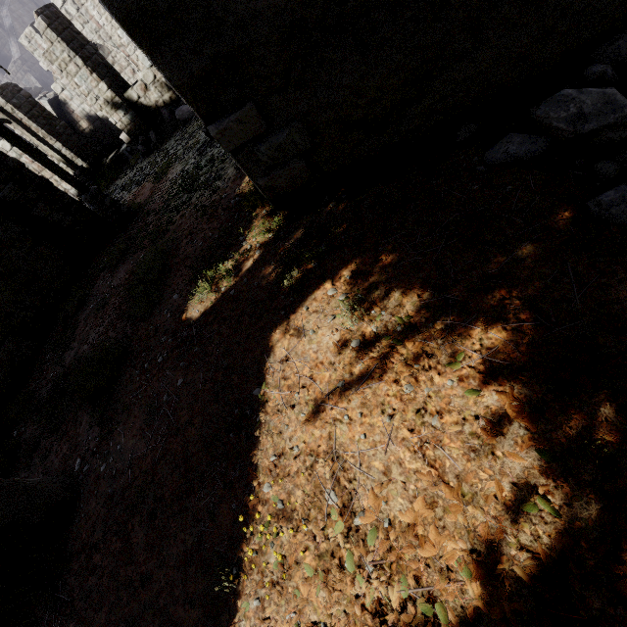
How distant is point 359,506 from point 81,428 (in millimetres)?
4846

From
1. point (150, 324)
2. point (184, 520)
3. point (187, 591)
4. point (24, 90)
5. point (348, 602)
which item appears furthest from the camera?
point (24, 90)

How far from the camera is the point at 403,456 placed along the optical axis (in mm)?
2297

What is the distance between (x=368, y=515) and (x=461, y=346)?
4.66 feet

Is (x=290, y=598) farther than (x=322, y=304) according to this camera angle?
No

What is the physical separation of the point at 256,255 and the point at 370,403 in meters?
3.07

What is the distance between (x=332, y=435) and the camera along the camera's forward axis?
267 centimetres

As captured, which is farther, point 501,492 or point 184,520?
point 184,520

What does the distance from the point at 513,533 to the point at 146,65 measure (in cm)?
1779

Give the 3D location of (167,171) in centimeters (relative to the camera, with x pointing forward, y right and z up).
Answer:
(1066, -498, 482)

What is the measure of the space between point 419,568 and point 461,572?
25cm

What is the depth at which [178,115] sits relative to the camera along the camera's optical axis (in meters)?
13.3

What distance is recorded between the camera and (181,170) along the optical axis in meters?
9.51

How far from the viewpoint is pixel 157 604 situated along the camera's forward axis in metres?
2.73

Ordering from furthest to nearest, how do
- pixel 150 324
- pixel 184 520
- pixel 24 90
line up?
pixel 24 90 → pixel 150 324 → pixel 184 520

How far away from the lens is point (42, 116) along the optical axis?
49.8ft

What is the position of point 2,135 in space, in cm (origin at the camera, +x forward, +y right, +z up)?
(786, -780, 446)

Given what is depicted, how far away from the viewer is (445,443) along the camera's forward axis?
220 centimetres

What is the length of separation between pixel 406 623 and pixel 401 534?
0.43 meters

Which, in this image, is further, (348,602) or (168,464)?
(168,464)

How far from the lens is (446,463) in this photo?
6.99ft

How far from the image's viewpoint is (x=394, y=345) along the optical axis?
279cm

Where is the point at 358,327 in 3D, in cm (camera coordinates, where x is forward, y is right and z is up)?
(310, 44, -14)
